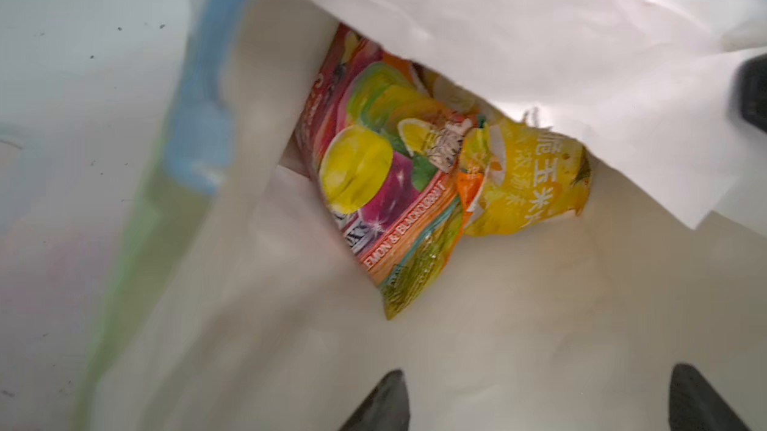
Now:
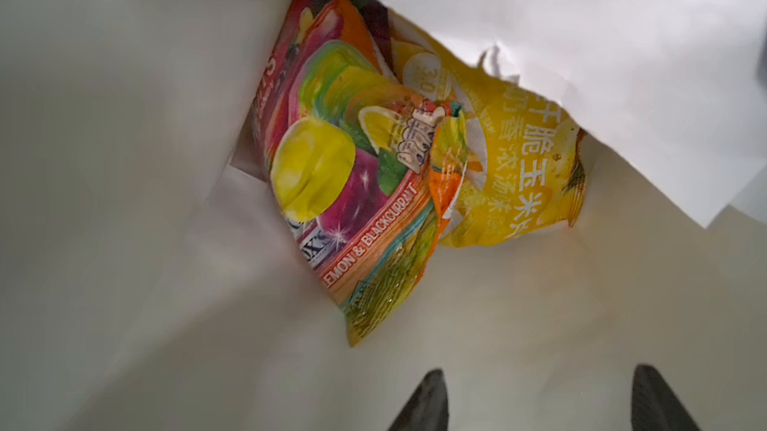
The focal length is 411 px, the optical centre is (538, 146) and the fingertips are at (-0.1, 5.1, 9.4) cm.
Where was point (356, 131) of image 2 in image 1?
[394, 137]
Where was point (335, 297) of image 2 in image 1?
[374, 278]
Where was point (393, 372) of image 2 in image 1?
[424, 342]
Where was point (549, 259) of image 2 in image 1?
[558, 244]
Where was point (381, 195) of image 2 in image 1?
[413, 191]
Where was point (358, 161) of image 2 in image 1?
[395, 162]
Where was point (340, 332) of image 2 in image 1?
[378, 308]
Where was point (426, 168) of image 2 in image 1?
[454, 169]
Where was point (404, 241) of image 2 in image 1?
[433, 230]
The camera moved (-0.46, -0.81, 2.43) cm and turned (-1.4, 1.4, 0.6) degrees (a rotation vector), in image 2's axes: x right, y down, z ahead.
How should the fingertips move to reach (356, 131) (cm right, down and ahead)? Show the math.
In image 1: (394, 137)
Lens distortion: small, but non-square pixels can throw off triangulation
Depth ≈ 19.6 cm
Right of the camera = (x − centre x) × depth ÷ focal length = (356 − 538) × 19.6 ÷ 411 = -8.7 cm
Down from the camera = (y − centre y) × depth ÷ focal length = (131 − 146) × 19.6 ÷ 411 = -0.7 cm
Offset = (right, down, depth) − fingertips = (-8.7, -0.7, 19.6) − (-0.1, 5.1, 9.4) = (-8.6, -5.8, 10.2) cm
Between the fingers? no
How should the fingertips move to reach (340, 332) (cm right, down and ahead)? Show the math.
In image 1: (378, 308)
Lens distortion: small
Without the rotation = (378, 308) rotated by (1.4, -1.4, -0.6) degrees = (370, 300)
Shift in y = 300 − 332 = -32 px
Pixels from centre = 300 − 146 = 154 px
Depth = (focal length × move down − pixels from centre × move ahead) ÷ shift = (411 × (-0.81) − 154 × 2.43) ÷ (-32) = (-332.91 − 374.22) ÷ (-32) = -707.13 ÷ (-32) = 22.1 cm
Right of the camera ≈ -10.6 cm
Down from the camera ≈ 9.3 cm
Offset = (right, down, depth) − fingertips = (-10.6, 9.3, 22.1) − (-0.1, 5.1, 9.4) = (-10.5, 4.2, 12.7) cm
Between the fingers? no
